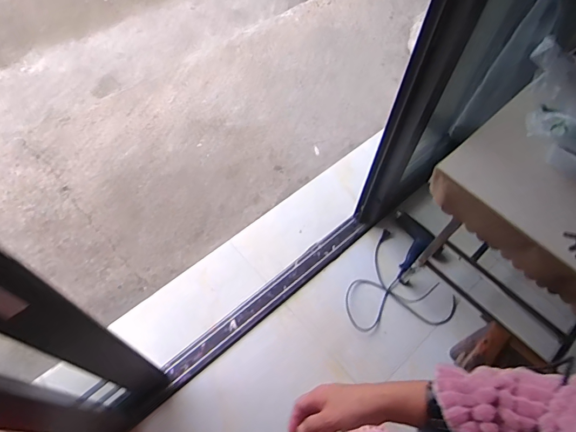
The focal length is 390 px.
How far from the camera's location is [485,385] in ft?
1.41

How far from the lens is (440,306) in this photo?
1421 millimetres

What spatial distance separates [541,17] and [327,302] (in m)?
1.07

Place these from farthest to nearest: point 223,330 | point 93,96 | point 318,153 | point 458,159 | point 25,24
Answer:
point 25,24 > point 93,96 > point 318,153 > point 223,330 > point 458,159

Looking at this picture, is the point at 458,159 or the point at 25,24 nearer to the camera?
the point at 458,159

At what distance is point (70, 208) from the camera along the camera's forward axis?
1627 mm

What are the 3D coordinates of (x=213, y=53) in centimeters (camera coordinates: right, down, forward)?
(-40.5, -88.4, 212.7)

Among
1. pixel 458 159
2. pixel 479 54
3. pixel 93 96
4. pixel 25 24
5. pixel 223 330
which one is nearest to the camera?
pixel 458 159

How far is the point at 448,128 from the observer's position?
4.795ft

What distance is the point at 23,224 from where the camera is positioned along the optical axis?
1.58 meters

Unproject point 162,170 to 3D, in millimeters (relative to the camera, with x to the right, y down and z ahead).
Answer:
(-564, -205, 1763)

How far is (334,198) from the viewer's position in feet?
5.42

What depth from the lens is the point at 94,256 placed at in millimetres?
1528

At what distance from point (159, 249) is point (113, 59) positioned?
1.25 m

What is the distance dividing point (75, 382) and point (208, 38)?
1930mm

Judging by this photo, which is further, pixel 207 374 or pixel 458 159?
pixel 207 374

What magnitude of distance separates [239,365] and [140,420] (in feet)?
1.10

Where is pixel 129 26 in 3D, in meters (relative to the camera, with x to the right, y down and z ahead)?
(-0.916, -1.098, 2.264)

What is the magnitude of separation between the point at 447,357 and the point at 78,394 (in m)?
1.13

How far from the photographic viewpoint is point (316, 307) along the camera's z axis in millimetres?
1410

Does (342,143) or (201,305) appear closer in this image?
(201,305)

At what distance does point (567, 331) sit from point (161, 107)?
1854mm

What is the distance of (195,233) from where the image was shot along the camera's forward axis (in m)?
1.62
